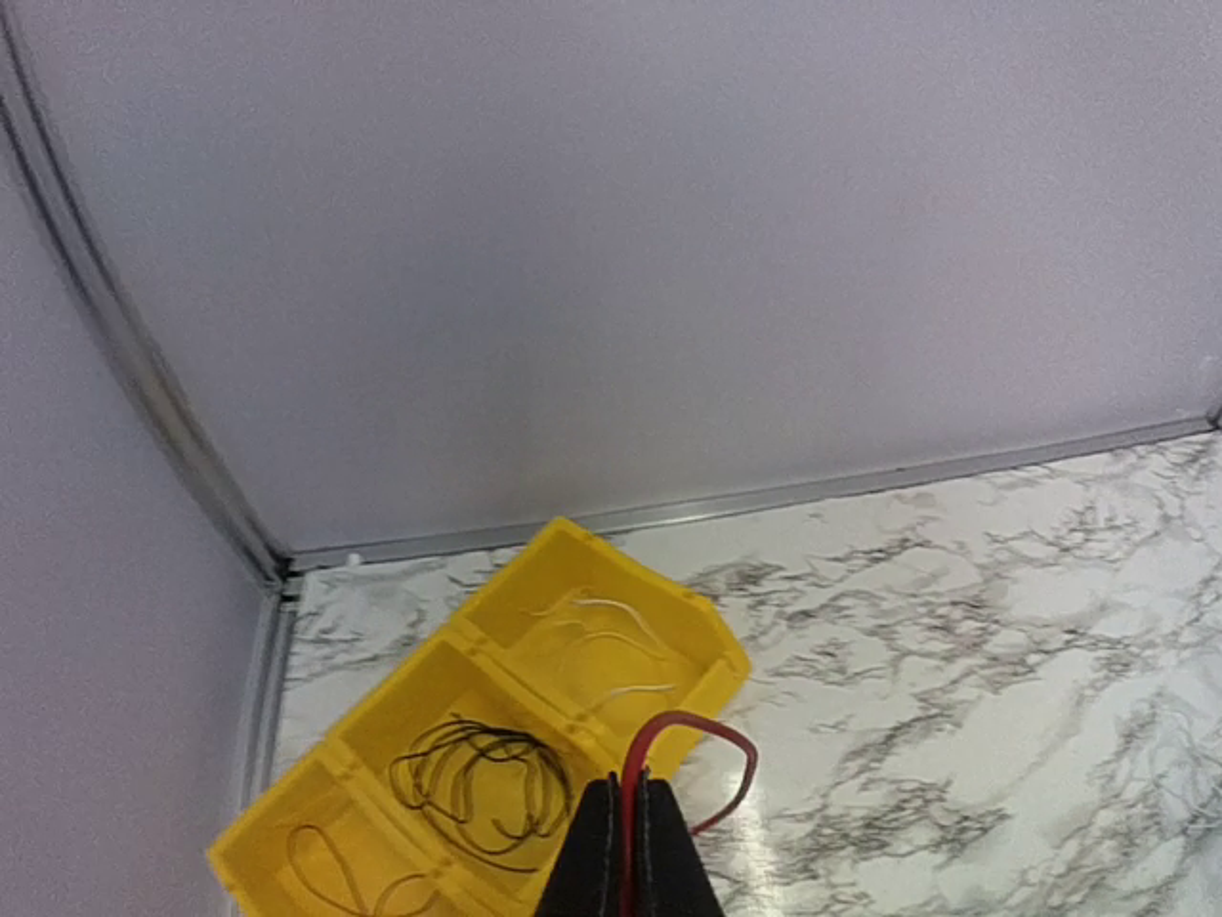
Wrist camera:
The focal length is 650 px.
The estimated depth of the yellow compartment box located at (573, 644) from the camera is 19 inches.
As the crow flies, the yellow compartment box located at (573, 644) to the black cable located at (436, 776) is 6 inches.
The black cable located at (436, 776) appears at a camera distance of 16 inches.
